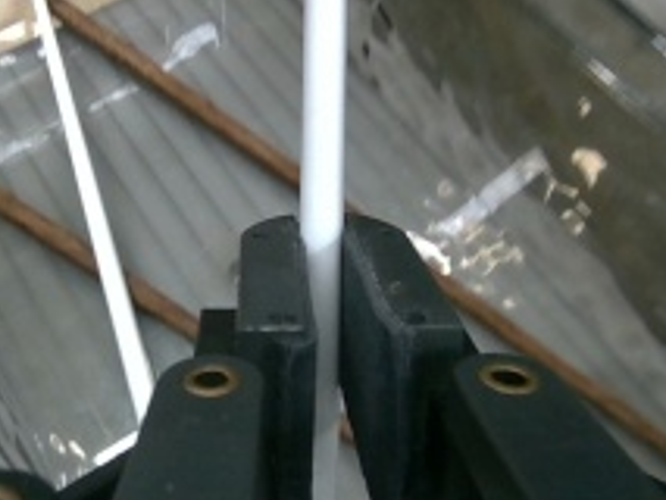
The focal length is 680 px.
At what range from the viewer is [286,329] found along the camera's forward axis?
77 mm

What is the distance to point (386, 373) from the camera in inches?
3.07

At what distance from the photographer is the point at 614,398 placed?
0.628 feet

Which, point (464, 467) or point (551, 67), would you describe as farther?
point (551, 67)

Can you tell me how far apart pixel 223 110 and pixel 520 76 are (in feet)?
0.318

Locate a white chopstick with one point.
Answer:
(320, 39)

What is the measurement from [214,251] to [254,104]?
0.055 m

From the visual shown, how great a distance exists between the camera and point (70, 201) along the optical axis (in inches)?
8.12

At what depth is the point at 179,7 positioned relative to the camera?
0.788ft

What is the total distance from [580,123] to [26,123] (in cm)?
16.9

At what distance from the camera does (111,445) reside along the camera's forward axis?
178 millimetres

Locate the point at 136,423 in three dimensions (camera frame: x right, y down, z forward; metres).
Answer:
(-0.054, 0.047, 0.181)

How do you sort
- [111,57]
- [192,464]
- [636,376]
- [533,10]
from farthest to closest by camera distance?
[111,57] → [636,376] → [533,10] → [192,464]

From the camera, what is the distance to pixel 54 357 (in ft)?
0.611

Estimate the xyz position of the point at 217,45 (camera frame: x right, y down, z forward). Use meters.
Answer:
(-0.041, -0.072, 0.234)

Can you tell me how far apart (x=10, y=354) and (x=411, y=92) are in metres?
0.144

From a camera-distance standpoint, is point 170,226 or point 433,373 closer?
point 433,373

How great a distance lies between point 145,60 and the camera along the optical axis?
224 millimetres
